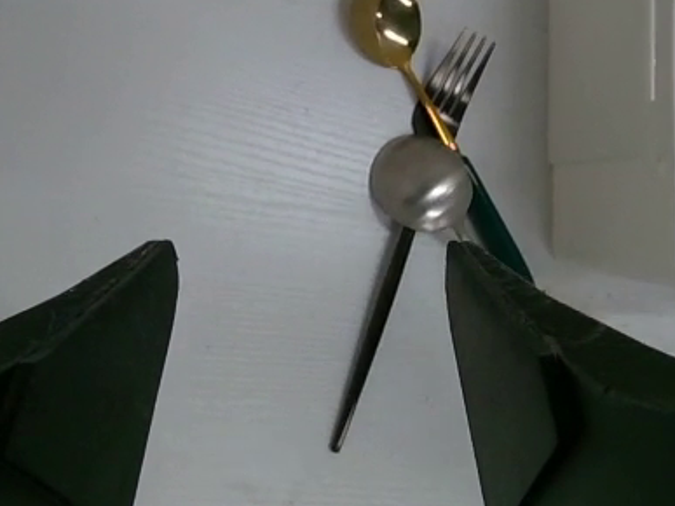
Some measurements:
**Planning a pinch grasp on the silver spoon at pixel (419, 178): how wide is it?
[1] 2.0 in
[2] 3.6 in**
[1]

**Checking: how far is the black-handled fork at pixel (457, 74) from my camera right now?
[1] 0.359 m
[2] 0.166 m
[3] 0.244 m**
[1]

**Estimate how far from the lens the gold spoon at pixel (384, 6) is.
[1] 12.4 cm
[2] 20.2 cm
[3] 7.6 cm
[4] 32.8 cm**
[4]

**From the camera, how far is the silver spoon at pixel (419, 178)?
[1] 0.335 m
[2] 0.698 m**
[1]

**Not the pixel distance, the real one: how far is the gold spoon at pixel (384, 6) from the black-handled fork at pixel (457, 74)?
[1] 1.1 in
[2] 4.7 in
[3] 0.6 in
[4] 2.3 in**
[4]

